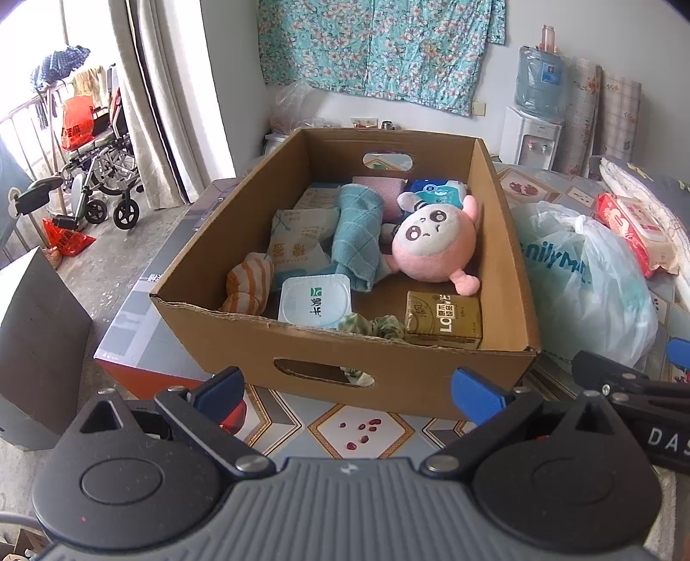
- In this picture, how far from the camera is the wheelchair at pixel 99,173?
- Roughly 1147 millimeters.
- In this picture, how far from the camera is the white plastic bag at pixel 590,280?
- Roughly 248 millimeters.
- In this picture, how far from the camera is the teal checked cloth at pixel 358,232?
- Roughly 356 millimeters.
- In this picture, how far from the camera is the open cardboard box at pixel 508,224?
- Roughly 262 millimeters.
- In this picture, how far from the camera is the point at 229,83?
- Roughly 1228 millimeters.
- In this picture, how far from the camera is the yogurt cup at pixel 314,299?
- Roughly 281 millimeters.
